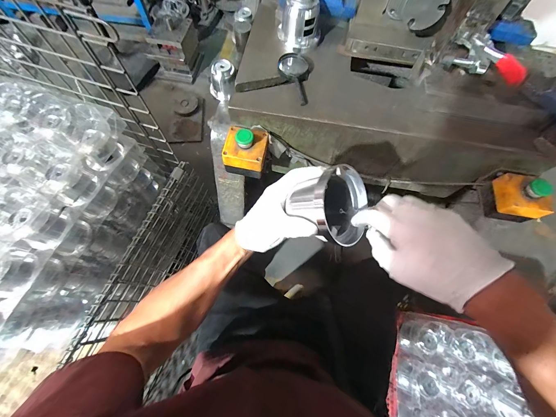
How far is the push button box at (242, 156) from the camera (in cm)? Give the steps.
Endpoints: (257, 127), (246, 176)
Physical size ≈ 9.8 cm
Size in the image = √((257 − 246)² + (176 − 127)²) = 50 px
Focal length ≈ 240 px
Depth = focal length × physical size ÷ size in the image = 240 × 9.8 ÷ 50 = 47.0 cm
